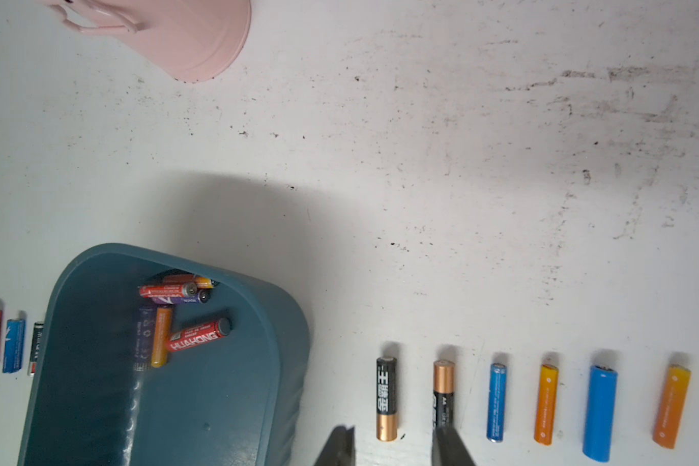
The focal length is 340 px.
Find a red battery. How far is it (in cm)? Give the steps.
Position in the image: (209, 331)
Opposite edges: (167, 344), (230, 325)
Apparent size = sqrt((230 - 167)**2 + (344 - 325)**2) = 66 px
Real size ~ 5.1 cm
Depth = focal length * real size / apparent size = 340 * 5.1 / 66 = 26.3 cm
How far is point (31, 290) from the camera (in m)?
0.30
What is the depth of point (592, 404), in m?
0.20
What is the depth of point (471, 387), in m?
0.22
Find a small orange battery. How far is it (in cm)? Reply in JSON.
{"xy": [165, 310], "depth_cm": 26.2}
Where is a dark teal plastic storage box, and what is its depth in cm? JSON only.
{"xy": [155, 457], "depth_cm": 26.7}
